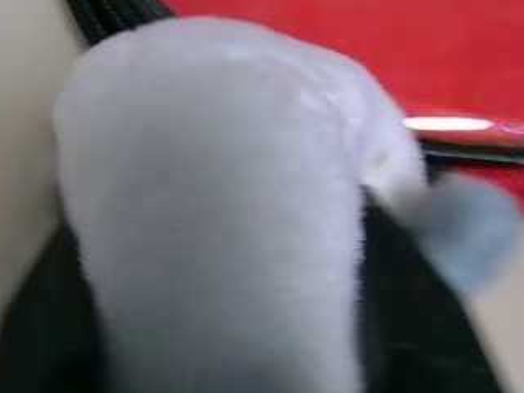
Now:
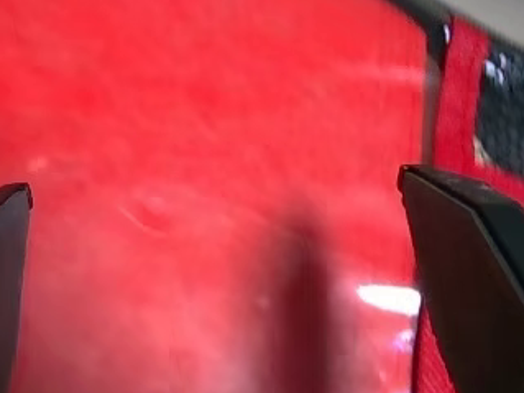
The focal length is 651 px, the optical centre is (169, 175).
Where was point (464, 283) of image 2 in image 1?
on the gripper
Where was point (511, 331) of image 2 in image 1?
on the gripper
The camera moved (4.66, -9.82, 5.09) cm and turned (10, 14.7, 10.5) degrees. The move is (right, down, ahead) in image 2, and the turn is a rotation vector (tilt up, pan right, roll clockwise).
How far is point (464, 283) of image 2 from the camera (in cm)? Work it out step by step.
Match in image 1: it moves with the camera, so can't triangulate
Depth by eye: about 7.9 cm
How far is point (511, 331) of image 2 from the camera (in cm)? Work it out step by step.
Match in image 1: it moves with the camera, so can't triangulate
Depth by eye: about 6.7 cm
